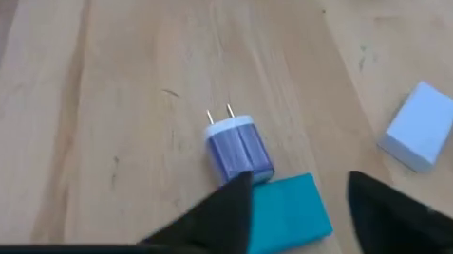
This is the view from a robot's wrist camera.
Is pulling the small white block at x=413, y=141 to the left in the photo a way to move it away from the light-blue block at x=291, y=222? no
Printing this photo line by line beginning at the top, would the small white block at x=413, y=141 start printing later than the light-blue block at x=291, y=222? no
